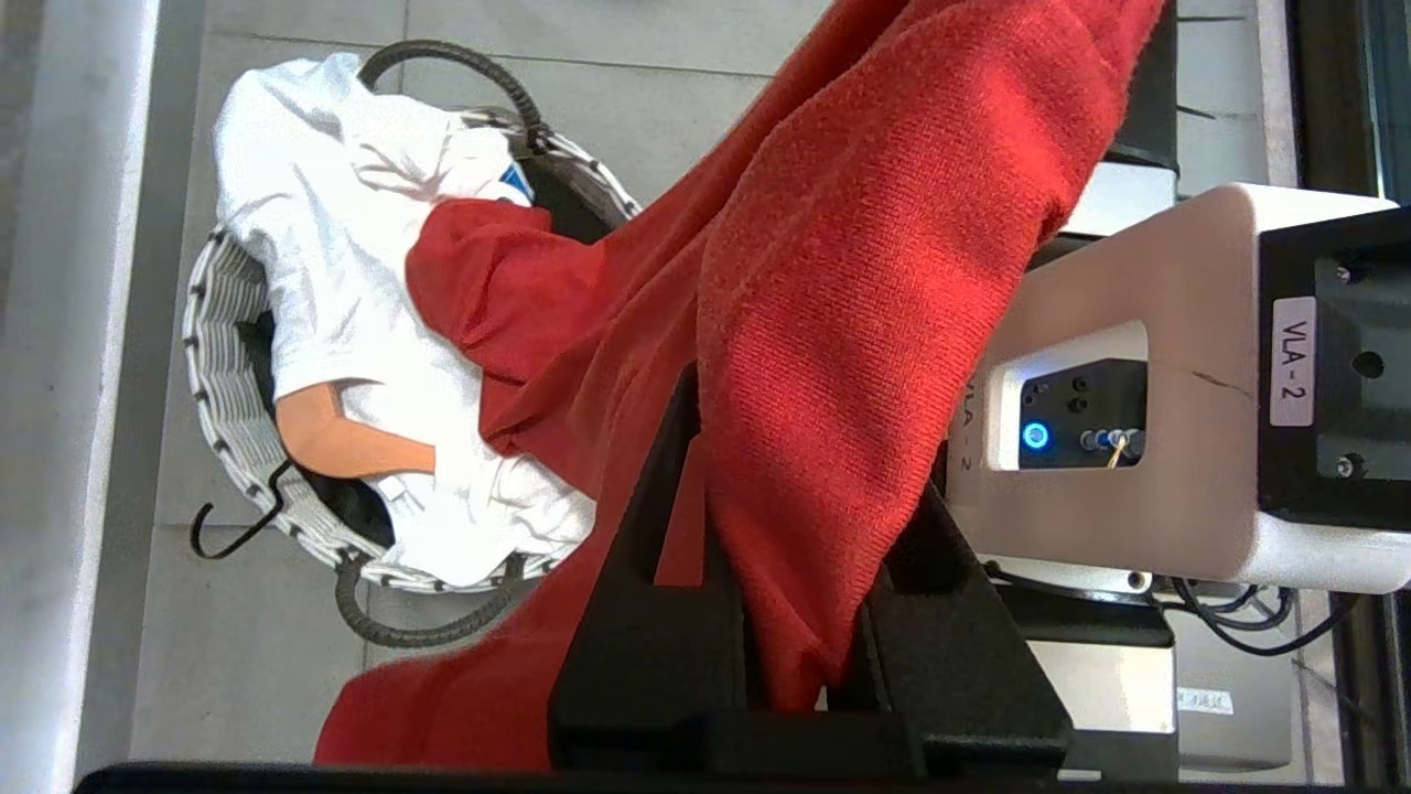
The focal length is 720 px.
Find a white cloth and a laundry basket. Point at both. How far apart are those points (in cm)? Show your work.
White cloth: pixel (340, 158), depth ≈ 53.5 cm
Laundry basket: pixel (575, 185), depth ≈ 58.4 cm
Offset across the image ≈ 16.8 cm
Depth offset = 58.4 - 53.5 = 4.9 cm
Distance = √(offset across the image² + depth offset²) = √(16.8² + 4.9²) = 17.5 cm
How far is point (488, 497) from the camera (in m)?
0.557
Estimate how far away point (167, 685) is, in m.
0.796
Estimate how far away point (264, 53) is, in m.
0.915
